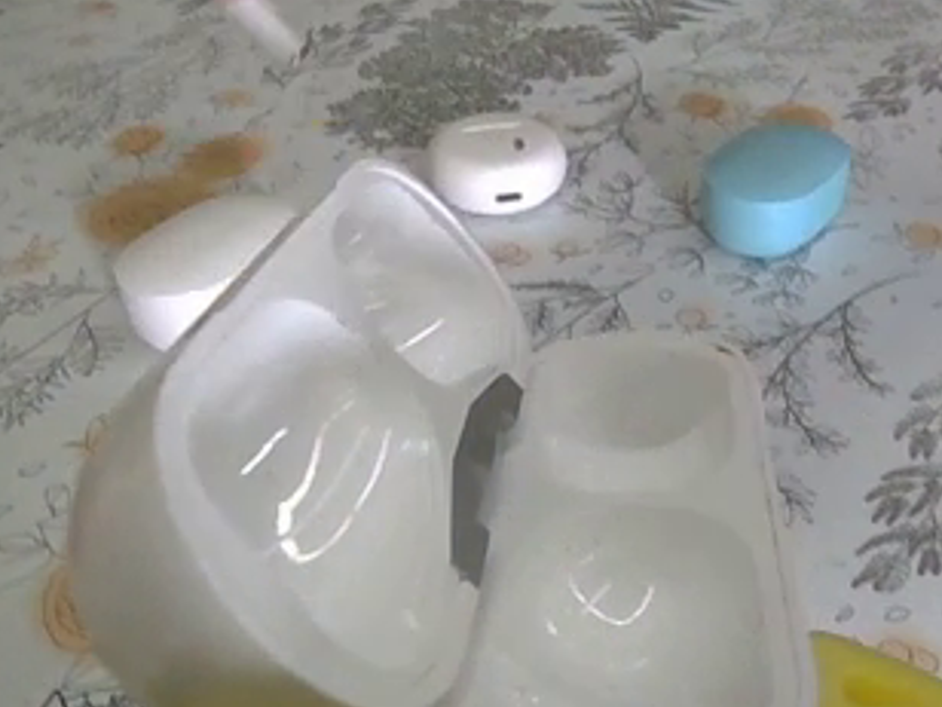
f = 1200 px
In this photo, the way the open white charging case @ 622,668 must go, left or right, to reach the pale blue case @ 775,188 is right.
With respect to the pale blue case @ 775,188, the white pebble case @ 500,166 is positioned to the left in the frame.
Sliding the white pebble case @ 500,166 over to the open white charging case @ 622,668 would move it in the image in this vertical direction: down.
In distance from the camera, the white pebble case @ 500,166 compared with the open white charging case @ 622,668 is farther.
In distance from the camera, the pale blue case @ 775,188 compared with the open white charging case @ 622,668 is farther.
